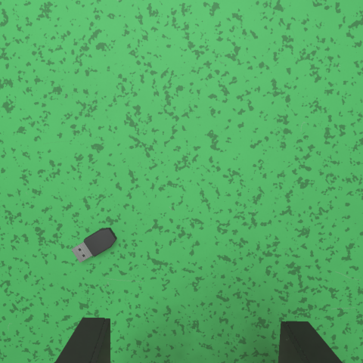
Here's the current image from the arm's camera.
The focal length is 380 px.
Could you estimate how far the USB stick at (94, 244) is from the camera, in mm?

About 274 millimeters from the camera.

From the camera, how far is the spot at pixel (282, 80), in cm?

That's 26.1 centimeters.

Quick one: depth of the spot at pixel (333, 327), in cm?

Close to 28.5 centimeters.

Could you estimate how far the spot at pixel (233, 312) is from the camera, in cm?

The spot at pixel (233, 312) sits about 28.6 centimeters away.

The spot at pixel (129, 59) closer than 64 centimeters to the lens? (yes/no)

Yes.

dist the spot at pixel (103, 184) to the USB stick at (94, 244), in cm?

Close to 4.4 centimeters.

